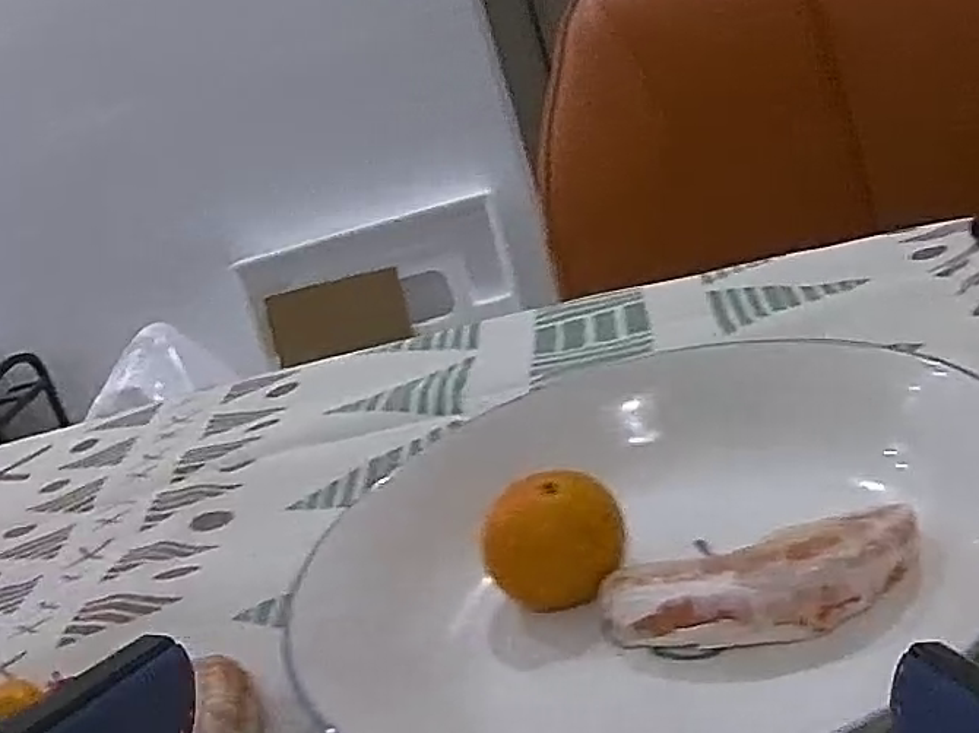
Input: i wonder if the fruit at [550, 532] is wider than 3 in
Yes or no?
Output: no
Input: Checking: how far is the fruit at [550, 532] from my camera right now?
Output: 12.2 in
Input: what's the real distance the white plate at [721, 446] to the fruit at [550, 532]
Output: 3.0 in
